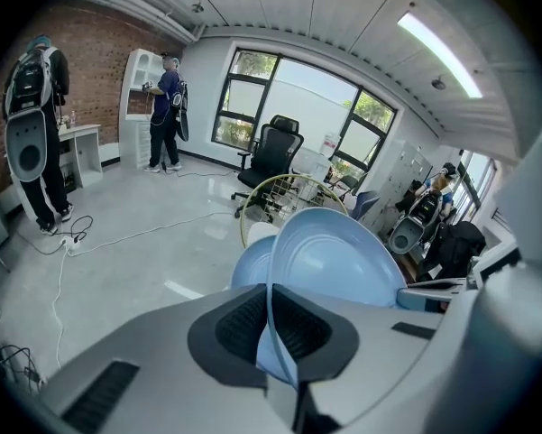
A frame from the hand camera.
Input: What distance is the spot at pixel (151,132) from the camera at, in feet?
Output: About 4.3 feet from the camera.
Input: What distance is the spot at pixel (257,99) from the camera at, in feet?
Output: About 7.2 feet from the camera.
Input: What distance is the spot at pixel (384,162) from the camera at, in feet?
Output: About 6.7 feet from the camera.
